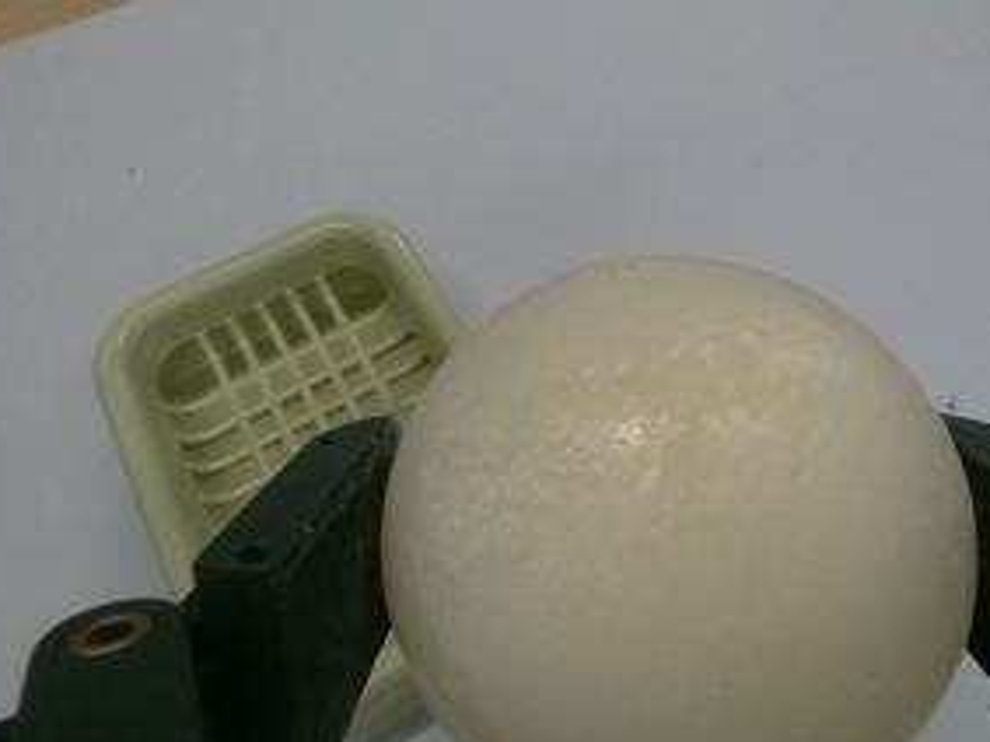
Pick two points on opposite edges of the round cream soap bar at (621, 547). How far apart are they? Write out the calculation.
Real size ≈ 6.1 cm
Endpoints: (386, 547), (974, 547)
Size in the image = 974 − 386 = 588 px
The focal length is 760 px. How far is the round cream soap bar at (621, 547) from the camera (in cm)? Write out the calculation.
Depth = focal length × real size / size in the image = 760 × 6.1 / 588 = 7.9 cm
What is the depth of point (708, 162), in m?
0.256
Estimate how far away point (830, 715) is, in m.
0.072
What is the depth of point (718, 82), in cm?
27.2
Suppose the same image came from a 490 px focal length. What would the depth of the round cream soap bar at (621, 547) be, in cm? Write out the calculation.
Depth = focal length × real size / size in the image = 490 × 6.1 / 588 = 5.1 cm
